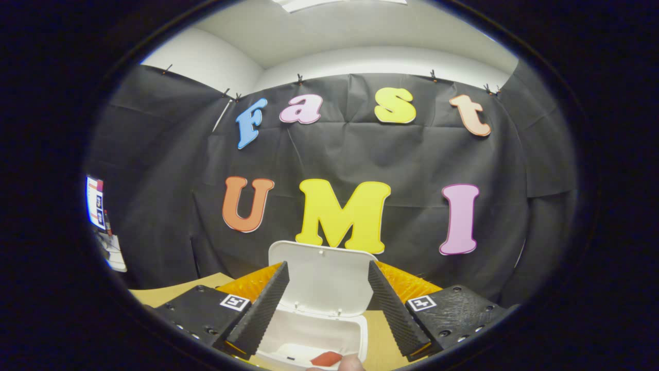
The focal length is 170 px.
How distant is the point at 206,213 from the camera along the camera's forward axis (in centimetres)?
75.7

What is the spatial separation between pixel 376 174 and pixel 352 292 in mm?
478

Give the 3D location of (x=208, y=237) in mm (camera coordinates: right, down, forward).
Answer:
(-727, 309, 734)

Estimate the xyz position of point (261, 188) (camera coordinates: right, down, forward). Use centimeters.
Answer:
(-33.1, -1.8, 72.5)

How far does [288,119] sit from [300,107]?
0.339 feet

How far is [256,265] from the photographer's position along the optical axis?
65.4 cm

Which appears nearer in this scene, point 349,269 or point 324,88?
point 349,269

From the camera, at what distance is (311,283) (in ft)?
0.805

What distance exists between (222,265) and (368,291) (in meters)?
0.888

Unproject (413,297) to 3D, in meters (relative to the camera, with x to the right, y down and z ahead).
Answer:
(0.052, 0.076, 0.074)

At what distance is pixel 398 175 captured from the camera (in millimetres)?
583

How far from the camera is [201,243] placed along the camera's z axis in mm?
744

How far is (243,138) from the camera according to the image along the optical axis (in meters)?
0.830

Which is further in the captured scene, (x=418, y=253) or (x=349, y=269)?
(x=418, y=253)

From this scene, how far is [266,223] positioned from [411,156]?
0.695 metres

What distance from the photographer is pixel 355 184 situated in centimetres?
61.5

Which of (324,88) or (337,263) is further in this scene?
(324,88)

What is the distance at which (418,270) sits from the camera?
0.485 meters

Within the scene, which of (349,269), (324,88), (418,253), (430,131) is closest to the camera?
(349,269)

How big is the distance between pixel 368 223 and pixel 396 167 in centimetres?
26.4

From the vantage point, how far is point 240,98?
950 mm

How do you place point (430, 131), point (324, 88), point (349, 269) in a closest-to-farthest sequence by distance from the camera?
1. point (349, 269)
2. point (430, 131)
3. point (324, 88)

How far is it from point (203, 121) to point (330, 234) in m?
1.204
